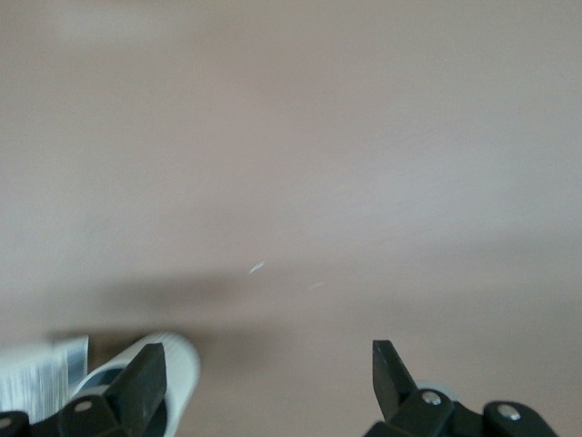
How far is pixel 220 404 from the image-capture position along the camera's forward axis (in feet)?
1.171

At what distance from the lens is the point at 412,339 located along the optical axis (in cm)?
37.1

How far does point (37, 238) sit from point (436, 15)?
0.493 meters

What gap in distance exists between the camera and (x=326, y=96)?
382 millimetres

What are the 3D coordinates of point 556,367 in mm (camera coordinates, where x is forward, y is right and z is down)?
(377, 284, 159)

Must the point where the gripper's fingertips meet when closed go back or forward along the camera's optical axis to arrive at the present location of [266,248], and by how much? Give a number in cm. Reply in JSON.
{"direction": "forward", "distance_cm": 20.6}

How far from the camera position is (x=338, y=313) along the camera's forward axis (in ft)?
1.211

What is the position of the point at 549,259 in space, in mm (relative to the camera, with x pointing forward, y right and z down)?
(384, 282, 43)

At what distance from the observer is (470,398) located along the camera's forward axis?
1.214 feet

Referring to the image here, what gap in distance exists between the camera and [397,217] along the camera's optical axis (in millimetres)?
378

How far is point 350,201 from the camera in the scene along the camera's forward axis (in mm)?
377

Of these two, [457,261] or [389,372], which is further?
[457,261]

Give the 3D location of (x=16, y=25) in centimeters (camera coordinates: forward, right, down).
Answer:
(36.9, -29.2, -20.5)

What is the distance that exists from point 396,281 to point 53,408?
36.3 centimetres

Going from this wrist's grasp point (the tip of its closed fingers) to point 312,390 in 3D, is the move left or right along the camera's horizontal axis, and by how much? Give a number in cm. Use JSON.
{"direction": "right", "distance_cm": 3.1}

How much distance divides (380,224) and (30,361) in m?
0.381

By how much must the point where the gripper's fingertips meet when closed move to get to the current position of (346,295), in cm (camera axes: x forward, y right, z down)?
(20.7, 6.7, 2.0)

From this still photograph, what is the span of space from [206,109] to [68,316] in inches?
10.08

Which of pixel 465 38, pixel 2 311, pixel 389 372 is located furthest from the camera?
pixel 465 38

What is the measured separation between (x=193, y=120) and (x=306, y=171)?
13.2 cm

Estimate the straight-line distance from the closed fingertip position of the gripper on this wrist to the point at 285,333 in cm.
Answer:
21.0

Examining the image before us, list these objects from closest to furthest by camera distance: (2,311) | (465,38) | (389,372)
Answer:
1. (389,372)
2. (2,311)
3. (465,38)

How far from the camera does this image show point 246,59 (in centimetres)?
38.0

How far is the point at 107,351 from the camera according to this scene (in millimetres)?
355

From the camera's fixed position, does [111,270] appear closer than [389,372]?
No

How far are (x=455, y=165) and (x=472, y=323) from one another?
0.172 meters

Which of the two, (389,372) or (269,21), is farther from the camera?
(269,21)
